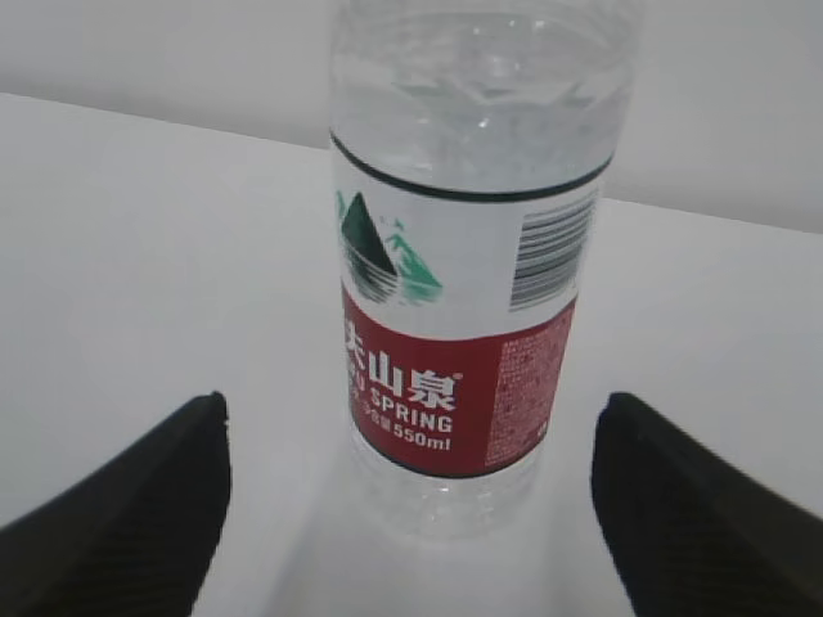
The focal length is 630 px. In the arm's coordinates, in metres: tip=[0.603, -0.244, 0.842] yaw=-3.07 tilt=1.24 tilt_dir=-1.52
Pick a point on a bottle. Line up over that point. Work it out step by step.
Bottle: at (463, 257)
Going straight down, the gripper lands at: (393, 601)
Error right in the picture ≈ 0.011 m
Error up in the picture ≈ 0.027 m
Picture right, in the arm's axes = (cos(yaw), sin(yaw)) = (cos(-3.07), sin(-3.07)) = (-0.997, -0.072)
Picture up, in the arm's axes = (-sin(yaw), cos(yaw)) = (0.072, -0.997)
Move = error right × picture right + error up × picture up = 0.011 × (-0.997, -0.072) + 0.027 × (0.072, -0.997) = (-0.009, -0.028) m
Target = tip + move = (0.603, -0.244) + (-0.009, -0.028) = (0.594, -0.272) m
Distance to move = √((-0.009)² + (-0.028)²) = 0.029 m
Lined up to begin with (within 0.02 m)? 0.029 ≥ 0.02, so no
